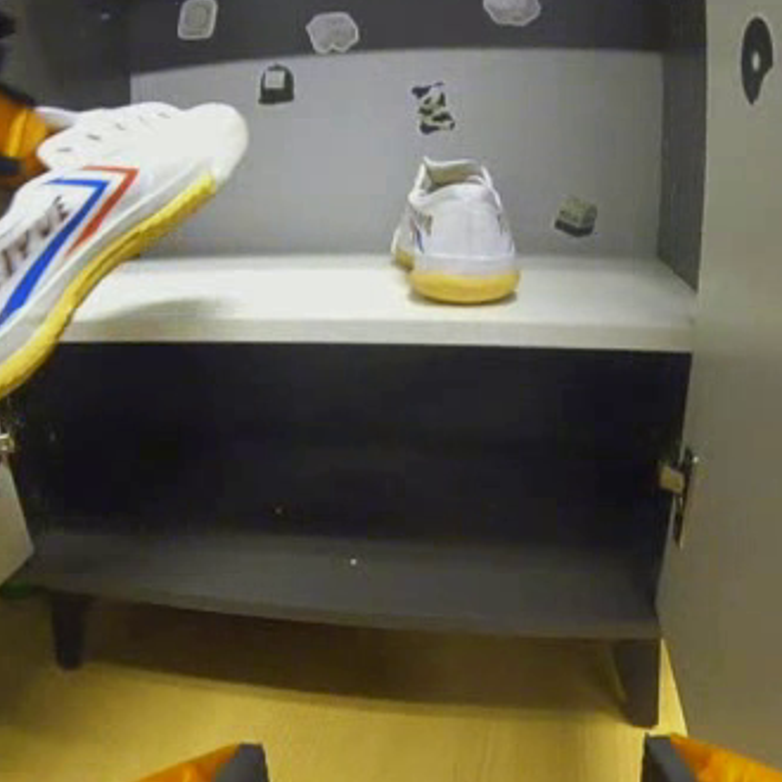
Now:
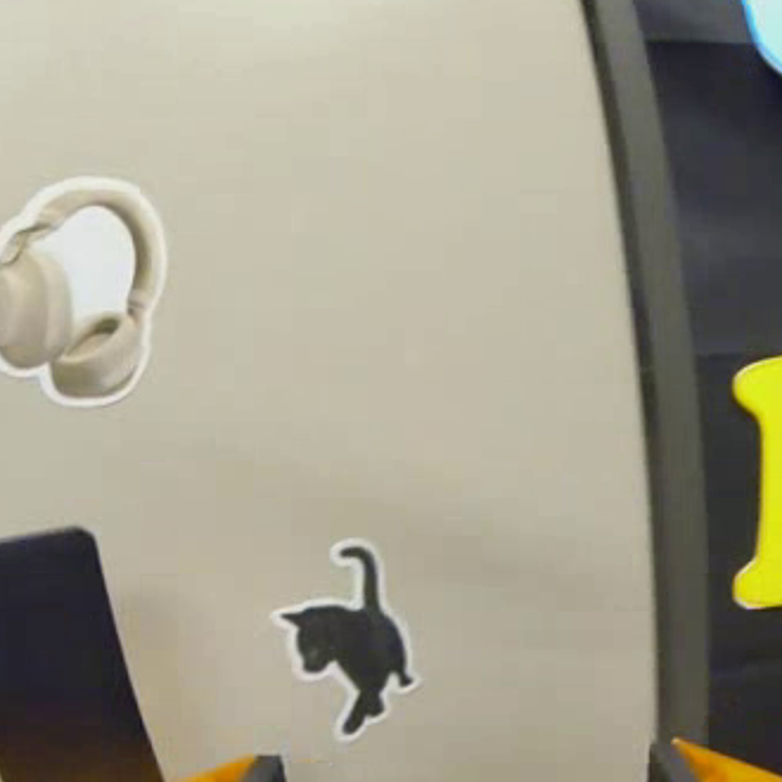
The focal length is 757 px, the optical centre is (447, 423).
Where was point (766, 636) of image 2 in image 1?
hidden
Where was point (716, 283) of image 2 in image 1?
out of view
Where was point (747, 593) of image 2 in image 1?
hidden
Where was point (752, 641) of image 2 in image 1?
hidden
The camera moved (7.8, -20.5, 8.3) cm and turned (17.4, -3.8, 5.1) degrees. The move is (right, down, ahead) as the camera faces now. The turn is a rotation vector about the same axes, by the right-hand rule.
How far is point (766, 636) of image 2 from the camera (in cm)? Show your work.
Match in image 1: hidden, so can't triangulate
Depth ~ 77.7 cm
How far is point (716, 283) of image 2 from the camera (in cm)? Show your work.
Match in image 1: out of view, so can't triangulate
Depth ~ 74.9 cm
